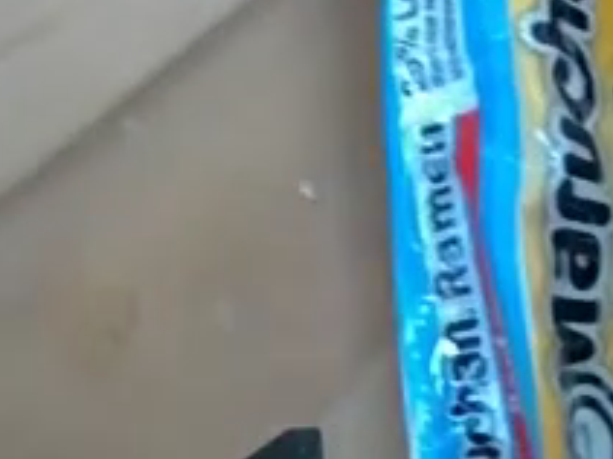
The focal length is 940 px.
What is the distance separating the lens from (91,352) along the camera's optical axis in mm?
127

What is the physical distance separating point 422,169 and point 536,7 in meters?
0.031

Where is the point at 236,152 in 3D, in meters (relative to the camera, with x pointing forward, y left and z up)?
(0.143, 0.010, 0.011)

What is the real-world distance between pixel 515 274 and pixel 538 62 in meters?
0.032

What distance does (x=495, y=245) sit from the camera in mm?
131

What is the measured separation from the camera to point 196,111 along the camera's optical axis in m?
0.141

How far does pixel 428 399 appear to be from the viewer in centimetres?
12.8

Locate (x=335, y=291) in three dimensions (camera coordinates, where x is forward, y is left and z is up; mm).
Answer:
(148, -5, -10)

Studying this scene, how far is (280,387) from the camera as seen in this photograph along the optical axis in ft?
0.461

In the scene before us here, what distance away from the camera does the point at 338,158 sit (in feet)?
0.500

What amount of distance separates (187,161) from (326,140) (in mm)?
24

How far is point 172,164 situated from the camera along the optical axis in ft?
0.452

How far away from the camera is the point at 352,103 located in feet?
0.509

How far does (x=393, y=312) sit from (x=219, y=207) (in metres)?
0.034

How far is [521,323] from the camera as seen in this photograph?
0.129m

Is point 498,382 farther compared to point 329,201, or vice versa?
point 329,201

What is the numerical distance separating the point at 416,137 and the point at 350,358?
37 mm

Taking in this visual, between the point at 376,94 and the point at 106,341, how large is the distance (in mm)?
61

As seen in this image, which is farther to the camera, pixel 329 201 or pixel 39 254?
pixel 329 201

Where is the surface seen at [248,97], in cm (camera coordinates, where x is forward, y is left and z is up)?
(14.5, 0.8, 2.0)
